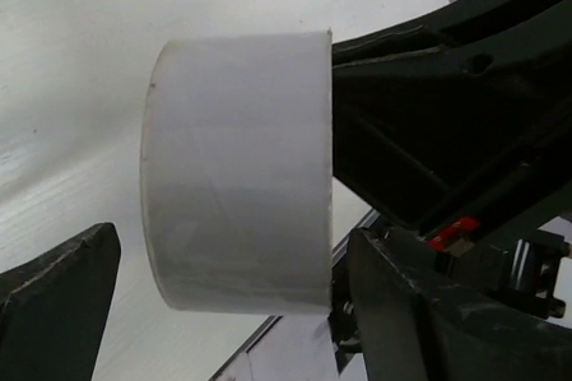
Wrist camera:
the roll span across:
47 mm
the roll end-to-end length:
77 mm
lens-to-roll distance:
120 mm
